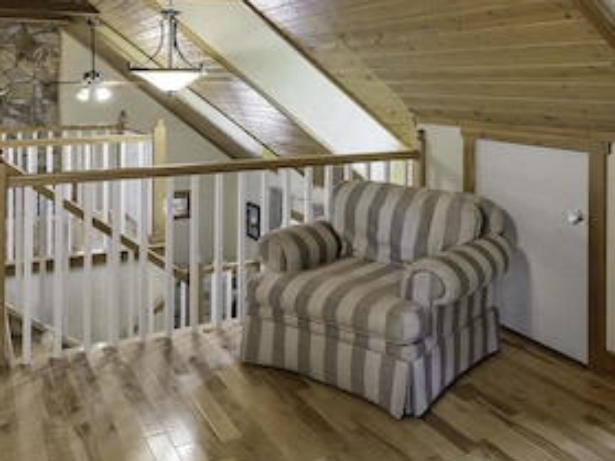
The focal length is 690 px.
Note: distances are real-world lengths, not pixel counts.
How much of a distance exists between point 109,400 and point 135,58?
20.1 ft

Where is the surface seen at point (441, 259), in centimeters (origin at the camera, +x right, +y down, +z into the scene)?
(55, 11, 284)

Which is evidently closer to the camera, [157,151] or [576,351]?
[576,351]

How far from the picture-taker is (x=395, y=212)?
3.29m

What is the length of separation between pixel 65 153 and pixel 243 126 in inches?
92.4

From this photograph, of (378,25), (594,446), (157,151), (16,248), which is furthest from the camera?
(157,151)

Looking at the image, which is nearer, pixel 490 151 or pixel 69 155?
pixel 490 151

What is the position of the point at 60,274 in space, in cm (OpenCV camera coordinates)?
(-114, 19, 324)

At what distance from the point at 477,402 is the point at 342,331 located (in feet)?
2.01

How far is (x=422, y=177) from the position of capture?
417 cm

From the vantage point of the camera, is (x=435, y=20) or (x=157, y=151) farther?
(x=157, y=151)

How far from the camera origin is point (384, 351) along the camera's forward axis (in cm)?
273

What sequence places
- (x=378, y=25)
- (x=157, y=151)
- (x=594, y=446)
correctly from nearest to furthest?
(x=594, y=446) < (x=378, y=25) < (x=157, y=151)

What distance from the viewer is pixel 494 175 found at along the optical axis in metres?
3.62

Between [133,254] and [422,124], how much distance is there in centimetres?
239

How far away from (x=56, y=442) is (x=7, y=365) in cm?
79

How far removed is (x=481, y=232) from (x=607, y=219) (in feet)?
1.79

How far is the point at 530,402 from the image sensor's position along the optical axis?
113 inches

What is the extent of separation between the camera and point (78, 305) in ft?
17.3

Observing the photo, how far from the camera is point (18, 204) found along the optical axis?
3788 mm

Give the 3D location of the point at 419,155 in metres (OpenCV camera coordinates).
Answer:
(0.69, -0.47, 4.15)

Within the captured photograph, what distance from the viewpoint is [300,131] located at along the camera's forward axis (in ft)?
20.6

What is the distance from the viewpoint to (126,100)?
9.28 meters
